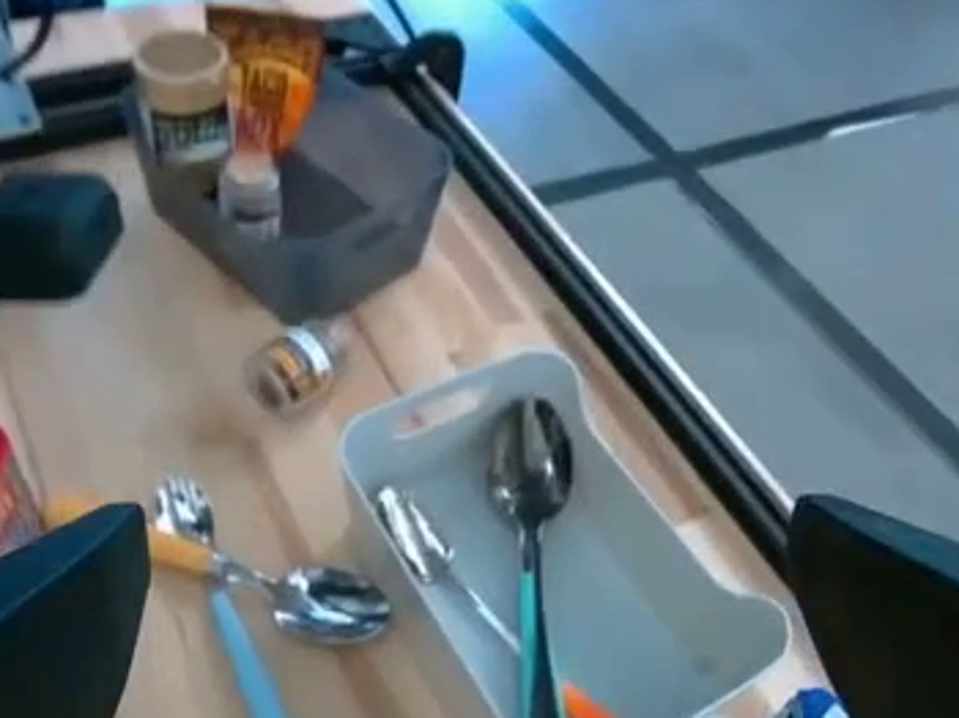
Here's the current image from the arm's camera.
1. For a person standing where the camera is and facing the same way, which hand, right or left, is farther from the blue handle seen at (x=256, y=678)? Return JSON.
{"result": "right"}
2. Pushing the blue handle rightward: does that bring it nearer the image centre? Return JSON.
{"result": "yes"}
